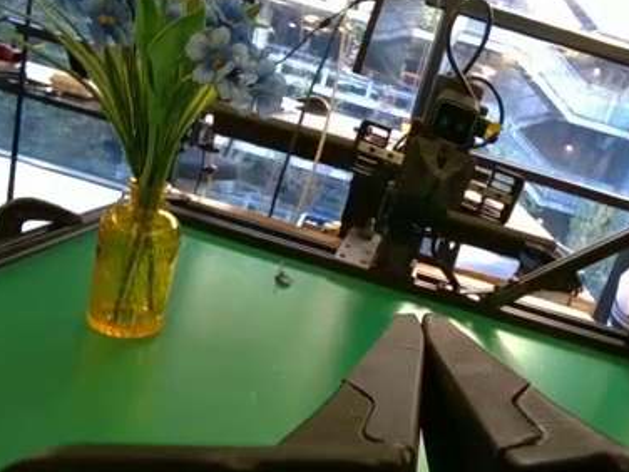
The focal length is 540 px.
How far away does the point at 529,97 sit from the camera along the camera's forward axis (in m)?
3.143

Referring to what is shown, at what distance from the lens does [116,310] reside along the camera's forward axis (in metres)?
0.474

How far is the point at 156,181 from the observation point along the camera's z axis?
441mm

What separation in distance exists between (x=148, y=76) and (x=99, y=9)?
5.0 centimetres

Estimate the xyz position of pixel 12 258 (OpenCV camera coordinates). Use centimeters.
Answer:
(-29.1, 2.2, 55.5)

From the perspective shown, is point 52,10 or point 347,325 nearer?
point 52,10

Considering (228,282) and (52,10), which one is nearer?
(52,10)

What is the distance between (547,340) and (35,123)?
2686 millimetres

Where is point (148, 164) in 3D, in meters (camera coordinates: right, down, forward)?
(-0.126, -0.054, 0.430)

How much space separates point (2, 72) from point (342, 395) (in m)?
2.720

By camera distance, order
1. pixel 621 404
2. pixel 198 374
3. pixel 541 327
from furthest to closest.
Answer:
pixel 541 327, pixel 621 404, pixel 198 374

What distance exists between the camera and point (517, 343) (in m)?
0.679

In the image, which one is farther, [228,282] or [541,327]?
[541,327]

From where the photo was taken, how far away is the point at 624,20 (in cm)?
284.1

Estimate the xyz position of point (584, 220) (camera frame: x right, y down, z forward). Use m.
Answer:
(1.705, -0.100, 3.259)

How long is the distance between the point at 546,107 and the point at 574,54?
1.106 ft

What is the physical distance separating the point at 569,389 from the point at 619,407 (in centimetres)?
5.9

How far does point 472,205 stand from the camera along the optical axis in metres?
0.580

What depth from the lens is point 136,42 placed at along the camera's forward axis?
0.384m

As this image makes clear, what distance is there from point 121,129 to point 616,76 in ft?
10.908

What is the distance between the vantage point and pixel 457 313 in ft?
2.379

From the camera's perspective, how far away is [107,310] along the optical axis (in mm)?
475

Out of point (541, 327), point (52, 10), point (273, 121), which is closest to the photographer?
point (52, 10)
